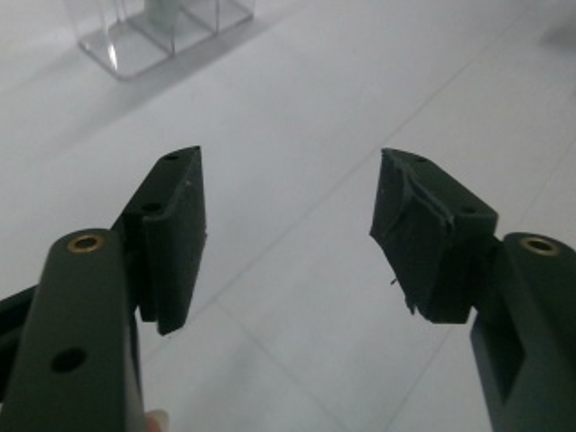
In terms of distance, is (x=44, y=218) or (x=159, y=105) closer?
(x=44, y=218)

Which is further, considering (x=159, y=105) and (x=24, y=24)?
(x=24, y=24)

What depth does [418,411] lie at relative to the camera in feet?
0.556

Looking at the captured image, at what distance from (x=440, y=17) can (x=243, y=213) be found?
0.268 metres

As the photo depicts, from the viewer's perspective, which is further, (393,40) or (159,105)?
(393,40)

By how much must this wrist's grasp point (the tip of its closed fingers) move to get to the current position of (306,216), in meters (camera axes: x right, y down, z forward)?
(0.012, 0.005, 0.108)

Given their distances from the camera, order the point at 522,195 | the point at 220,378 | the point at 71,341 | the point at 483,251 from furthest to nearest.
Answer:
the point at 522,195
the point at 220,378
the point at 483,251
the point at 71,341

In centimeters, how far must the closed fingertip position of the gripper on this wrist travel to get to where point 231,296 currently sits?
9.3

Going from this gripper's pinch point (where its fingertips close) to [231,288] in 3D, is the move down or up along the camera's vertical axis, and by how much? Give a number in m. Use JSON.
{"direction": "down", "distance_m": 0.040}

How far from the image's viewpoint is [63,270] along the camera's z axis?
68 millimetres

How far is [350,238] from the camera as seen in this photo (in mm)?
211

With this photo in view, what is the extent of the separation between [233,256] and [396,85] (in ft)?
0.590

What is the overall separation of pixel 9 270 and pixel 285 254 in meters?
0.132

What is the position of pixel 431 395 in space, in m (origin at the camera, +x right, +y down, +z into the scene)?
(0.062, 0.078, 0.174)

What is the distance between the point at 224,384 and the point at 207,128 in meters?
0.149

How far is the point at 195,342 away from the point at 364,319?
0.079 metres

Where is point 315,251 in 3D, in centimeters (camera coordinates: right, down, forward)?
(1.4, 1.8, 20.5)

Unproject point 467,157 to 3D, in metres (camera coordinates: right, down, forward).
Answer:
(0.114, -0.038, 0.257)

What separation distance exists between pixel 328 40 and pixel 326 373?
24.5 centimetres

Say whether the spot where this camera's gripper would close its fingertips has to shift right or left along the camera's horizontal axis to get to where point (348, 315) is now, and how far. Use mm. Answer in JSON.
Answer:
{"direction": "right", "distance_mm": 30}

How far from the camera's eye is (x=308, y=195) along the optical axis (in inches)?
8.80

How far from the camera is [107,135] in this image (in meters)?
0.227

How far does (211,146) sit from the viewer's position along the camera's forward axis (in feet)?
0.765

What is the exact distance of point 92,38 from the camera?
0.266 metres

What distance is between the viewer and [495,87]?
0.302 m

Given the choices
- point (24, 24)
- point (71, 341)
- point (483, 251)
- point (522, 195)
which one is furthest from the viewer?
point (24, 24)

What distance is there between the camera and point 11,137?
216mm
